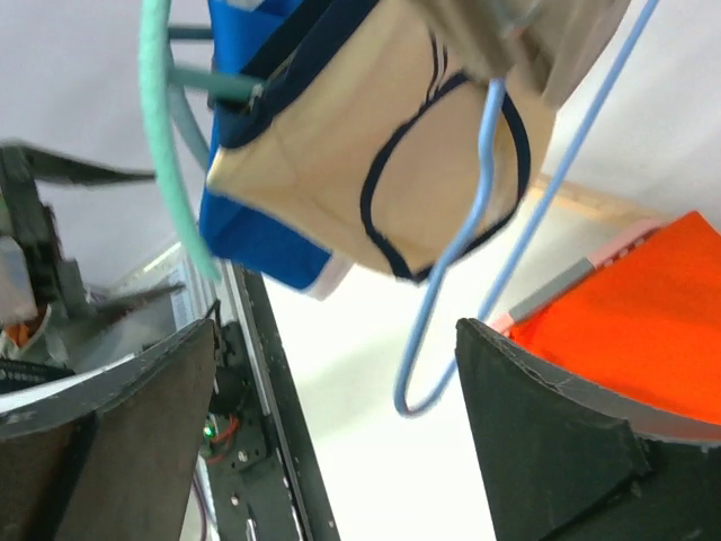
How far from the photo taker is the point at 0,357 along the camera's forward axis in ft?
2.398

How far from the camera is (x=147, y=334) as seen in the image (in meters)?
0.760

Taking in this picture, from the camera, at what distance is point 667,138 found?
0.499 m

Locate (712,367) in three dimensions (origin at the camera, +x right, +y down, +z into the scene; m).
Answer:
(0.237, 0.066, 0.335)

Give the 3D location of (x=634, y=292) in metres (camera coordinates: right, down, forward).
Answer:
(0.214, 0.017, 0.387)

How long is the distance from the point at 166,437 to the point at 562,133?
1.825 feet

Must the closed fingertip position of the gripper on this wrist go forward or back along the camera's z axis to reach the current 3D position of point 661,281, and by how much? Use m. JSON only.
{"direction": "forward", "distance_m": 0.229}

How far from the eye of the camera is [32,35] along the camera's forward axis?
1.629ft

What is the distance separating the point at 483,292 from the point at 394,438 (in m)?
0.187

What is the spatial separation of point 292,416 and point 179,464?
515mm

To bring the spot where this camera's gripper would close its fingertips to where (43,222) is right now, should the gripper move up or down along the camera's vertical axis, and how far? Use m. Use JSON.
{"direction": "up", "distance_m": 0.049}

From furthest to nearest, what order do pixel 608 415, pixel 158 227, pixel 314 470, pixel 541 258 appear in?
1. pixel 158 227
2. pixel 314 470
3. pixel 541 258
4. pixel 608 415

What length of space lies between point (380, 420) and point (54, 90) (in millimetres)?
536

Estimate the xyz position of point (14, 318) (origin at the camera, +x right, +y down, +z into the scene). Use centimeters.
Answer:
(-18.0, 2.5, 24.4)

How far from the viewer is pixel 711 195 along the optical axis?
0.463m

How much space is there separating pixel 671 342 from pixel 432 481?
26.4 cm

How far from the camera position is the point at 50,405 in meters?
0.081

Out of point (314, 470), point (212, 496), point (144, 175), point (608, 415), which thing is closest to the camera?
point (608, 415)

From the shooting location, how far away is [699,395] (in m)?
0.335

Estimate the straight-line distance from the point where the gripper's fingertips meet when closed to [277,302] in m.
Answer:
0.537

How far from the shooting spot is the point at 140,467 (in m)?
0.091

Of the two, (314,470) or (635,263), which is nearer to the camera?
(635,263)

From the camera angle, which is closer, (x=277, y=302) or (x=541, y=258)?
(x=541, y=258)

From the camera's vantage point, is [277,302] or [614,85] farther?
[277,302]

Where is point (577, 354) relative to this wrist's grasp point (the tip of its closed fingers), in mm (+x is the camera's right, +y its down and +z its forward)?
(183, 51, 251)

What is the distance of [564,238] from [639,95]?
0.174 meters

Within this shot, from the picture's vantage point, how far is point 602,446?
0.068 metres
